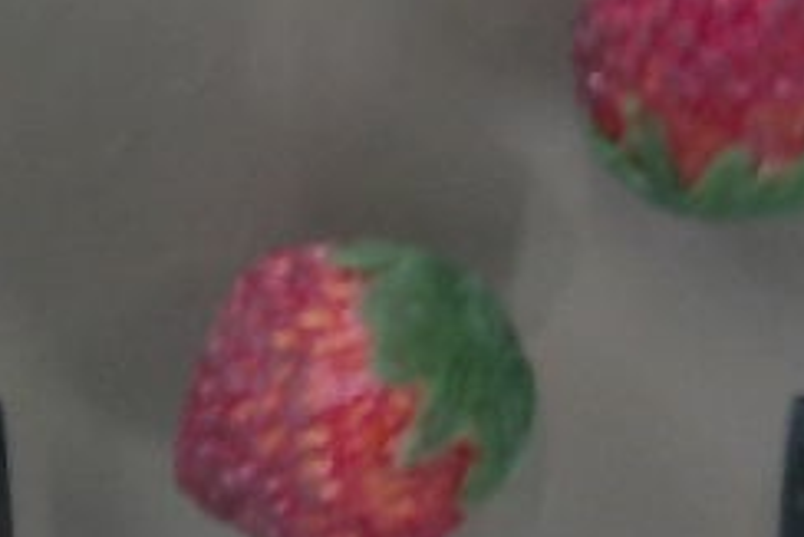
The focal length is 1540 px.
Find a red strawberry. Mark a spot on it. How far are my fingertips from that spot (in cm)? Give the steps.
Where the fingertips would meet: at (394, 467), depth ≈ 15.9 cm
Red strawberry: at (364, 393), depth ≈ 13.8 cm
Forward = object depth - fingertip depth = 13.8 - 15.9 = -2.1 cm
Right of the fingertips ≈ -0.4 cm
Down from the fingertips ≈ -1.2 cm
Total distance = √(forward² + right² + down²) = √((-2.1)² + (-0.4)² + (-1.2)²) = 2.5 cm
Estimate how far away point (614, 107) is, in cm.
13.6
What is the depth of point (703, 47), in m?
0.13
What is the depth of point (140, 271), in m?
0.16
